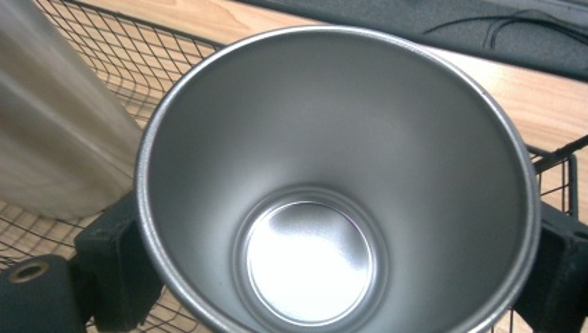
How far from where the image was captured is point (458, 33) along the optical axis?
124.2 cm

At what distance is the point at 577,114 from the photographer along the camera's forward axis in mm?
233

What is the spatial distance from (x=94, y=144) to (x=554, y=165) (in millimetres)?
234

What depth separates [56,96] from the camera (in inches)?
5.49

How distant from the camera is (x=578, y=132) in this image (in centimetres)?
22.6

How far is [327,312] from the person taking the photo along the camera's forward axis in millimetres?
101

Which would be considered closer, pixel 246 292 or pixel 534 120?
pixel 246 292

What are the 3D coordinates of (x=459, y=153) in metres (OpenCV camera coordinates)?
(0.045, -0.003, 0.082)

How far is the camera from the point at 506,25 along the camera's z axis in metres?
1.245

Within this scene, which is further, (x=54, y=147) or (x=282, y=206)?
(x=54, y=147)

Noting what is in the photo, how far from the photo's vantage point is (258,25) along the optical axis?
0.280 meters

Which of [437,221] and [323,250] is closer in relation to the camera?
[437,221]

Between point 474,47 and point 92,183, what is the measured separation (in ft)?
4.633

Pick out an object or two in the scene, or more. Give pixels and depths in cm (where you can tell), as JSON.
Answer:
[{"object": "tumbler", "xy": [47, 125], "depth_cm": 14.1}, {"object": "cup", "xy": [312, 172], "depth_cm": 11.6}, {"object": "basket", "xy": [139, 47]}]

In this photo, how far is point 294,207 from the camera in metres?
0.125

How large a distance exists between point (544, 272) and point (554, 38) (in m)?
1.611

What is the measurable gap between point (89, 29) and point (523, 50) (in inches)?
57.61

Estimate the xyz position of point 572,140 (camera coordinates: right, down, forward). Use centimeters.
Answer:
(20.8, -1.9, 22.3)
